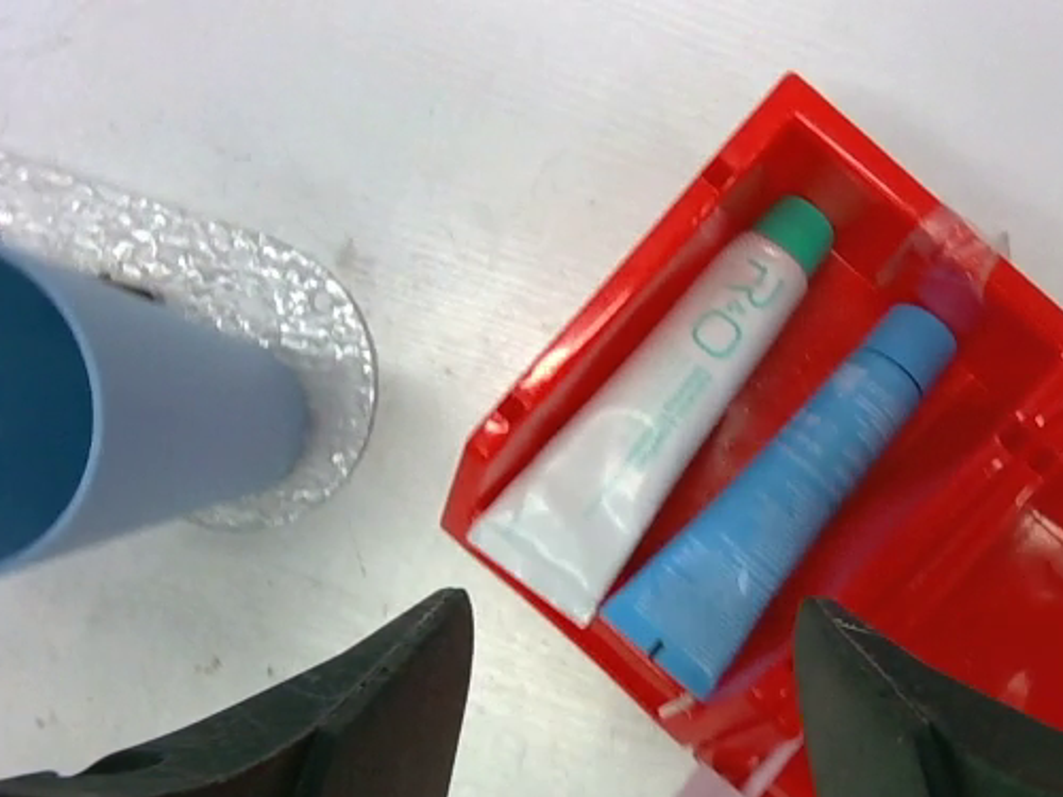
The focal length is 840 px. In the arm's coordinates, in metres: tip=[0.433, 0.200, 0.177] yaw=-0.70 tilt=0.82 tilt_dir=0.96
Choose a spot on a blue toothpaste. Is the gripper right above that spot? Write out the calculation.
Blue toothpaste: at (689, 606)
Where the gripper would land: (672, 542)
Gap right in the picture ≈ 0.006 m
Gap up in the picture ≈ -0.021 m
Picture right, in the arm's axes = (cos(yaw), sin(yaw)) = (cos(-0.70), sin(-0.70)) = (0.765, -0.644)
Picture up, in the arm's axes = (-sin(yaw), cos(yaw)) = (0.644, 0.765)
Move = gap right · picture right + gap up · picture up = 0.006 · (0.765, -0.644) + (-0.021) · (0.644, 0.765) = (-0.009, -0.020) m
Goal = tip + move = (0.433, 0.200) + (-0.009, -0.020) = (0.424, 0.180) m
Length of the move = √((-0.009)² + (-0.020)²) = 0.022 m
Lined up (within 0.02 m)? 0.022 ≥ 0.02, so no
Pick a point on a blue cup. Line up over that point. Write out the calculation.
Blue cup: at (124, 415)
Where the gripper would land: (672, 542)
Gap right in the picture ≈ -0.135 m
Gap up in the picture ≈ 0.039 m
Picture right, in the arm's axes = (cos(yaw), sin(yaw)) = (cos(-0.70), sin(-0.70)) = (0.765, -0.644)
Picture up, in the arm's axes = (-sin(yaw), cos(yaw)) = (0.644, 0.765)
Move = gap right · picture right + gap up · picture up = -0.135 · (0.765, -0.644) + 0.039 · (0.644, 0.765) = (-0.078, 0.117) m
Goal = tip + move = (0.433, 0.200) + (-0.078, 0.117) = (0.355, 0.317) m
Length of the move = √((-0.078)² + 0.117²) = 0.141 m
Already lined up (within 0.02 m)? 0.141 ≥ 0.02, so no
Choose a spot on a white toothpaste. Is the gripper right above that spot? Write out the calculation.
White toothpaste: at (568, 521)
Where the gripper would land: (672, 542)
Gap right in the picture ≈ -0.035 m
Gap up in the picture ≈ 0.007 m
Picture right, in the arm's axes = (cos(yaw), sin(yaw)) = (cos(-0.70), sin(-0.70)) = (0.765, -0.644)
Picture up, in the arm's axes = (-sin(yaw), cos(yaw)) = (0.644, 0.765)
Move = gap right · picture right + gap up · picture up = -0.035 · (0.765, -0.644) + 0.007 · (0.644, 0.765) = (-0.022, 0.028) m
Goal = tip + move = (0.433, 0.200) + (-0.022, 0.028) = (0.411, 0.228) m
Length of the move = √((-0.022)² + 0.028²) = 0.036 m
Lined up (within 0.02 m)? 0.036 ≥ 0.02, so no
